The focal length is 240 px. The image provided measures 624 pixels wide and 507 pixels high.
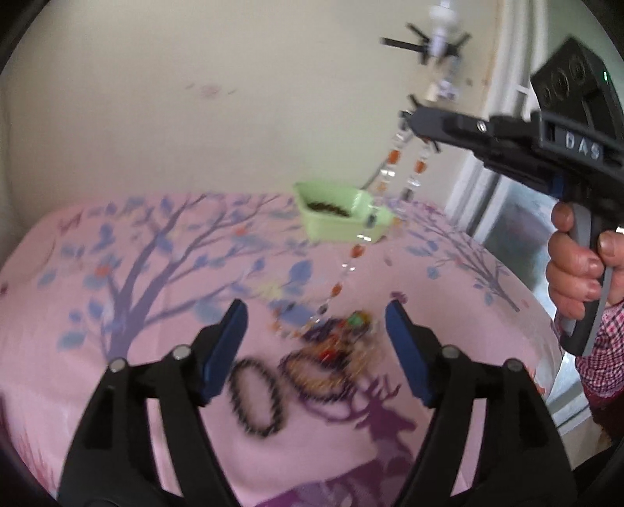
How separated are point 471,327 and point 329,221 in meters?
0.27

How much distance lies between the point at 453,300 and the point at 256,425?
0.33 meters

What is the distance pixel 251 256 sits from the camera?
0.33 metres

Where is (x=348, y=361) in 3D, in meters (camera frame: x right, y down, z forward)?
(0.033, 0.115, 0.221)

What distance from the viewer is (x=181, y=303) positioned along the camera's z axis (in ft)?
0.75

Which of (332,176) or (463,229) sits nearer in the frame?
(332,176)

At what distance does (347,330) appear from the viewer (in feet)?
0.78

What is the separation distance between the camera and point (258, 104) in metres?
0.38

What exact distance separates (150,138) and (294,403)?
46.1 centimetres

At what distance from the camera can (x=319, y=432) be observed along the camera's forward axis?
0.15m

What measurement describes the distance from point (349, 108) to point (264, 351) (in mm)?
465

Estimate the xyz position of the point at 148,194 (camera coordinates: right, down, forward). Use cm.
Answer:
(-33.5, -10.7, 39.0)

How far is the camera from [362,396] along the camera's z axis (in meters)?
0.19

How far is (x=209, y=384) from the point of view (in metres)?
0.07

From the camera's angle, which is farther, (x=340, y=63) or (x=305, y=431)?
(x=340, y=63)

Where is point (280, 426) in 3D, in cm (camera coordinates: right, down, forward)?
(-2.8, 14.5, 15.4)

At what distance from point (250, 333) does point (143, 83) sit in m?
0.44

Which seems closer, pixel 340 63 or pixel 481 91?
pixel 340 63

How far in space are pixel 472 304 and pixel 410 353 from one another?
340mm

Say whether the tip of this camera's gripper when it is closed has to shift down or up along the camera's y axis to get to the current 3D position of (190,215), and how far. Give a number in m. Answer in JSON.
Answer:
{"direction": "up", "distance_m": 0.091}

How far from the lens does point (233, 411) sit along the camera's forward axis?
0.15 m

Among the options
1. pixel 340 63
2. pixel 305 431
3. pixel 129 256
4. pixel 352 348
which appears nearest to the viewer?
pixel 305 431

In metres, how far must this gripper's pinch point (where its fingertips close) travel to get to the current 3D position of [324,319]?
0.14

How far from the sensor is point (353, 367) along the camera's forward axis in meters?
0.22

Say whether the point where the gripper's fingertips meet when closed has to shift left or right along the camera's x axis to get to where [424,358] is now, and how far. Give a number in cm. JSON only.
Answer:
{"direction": "right", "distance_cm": 4.0}

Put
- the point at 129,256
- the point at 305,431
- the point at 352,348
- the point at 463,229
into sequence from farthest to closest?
the point at 463,229
the point at 129,256
the point at 352,348
the point at 305,431

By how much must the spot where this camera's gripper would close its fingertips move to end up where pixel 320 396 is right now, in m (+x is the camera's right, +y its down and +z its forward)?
(0.005, 0.098, 0.054)
